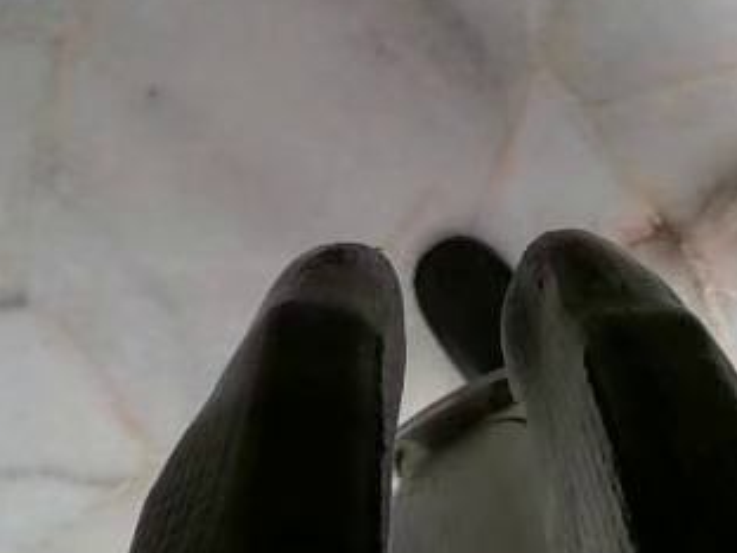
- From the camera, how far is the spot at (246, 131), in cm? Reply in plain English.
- Looking through the camera, the spot at (246, 131) is about 66.6 cm away.
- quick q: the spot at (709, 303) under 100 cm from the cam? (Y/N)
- Y
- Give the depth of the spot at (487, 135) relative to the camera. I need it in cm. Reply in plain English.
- Along the camera's viewing axis, the spot at (487, 135) is 64.5 cm out.
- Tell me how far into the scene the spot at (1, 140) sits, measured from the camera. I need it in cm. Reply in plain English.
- The distance from the camera to the spot at (1, 140) comes out to 68.6 cm.
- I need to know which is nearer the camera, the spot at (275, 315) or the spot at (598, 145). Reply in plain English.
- Between the spot at (275, 315) and the spot at (598, 145), the one more in the foreground is the spot at (275, 315).
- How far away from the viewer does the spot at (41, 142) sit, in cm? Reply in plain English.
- Relative to the camera, the spot at (41, 142) sits at a depth of 68.3 cm.
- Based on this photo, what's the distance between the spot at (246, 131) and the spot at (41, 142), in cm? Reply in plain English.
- Measured point to point, the spot at (246, 131) and the spot at (41, 142) are 15.0 cm apart.
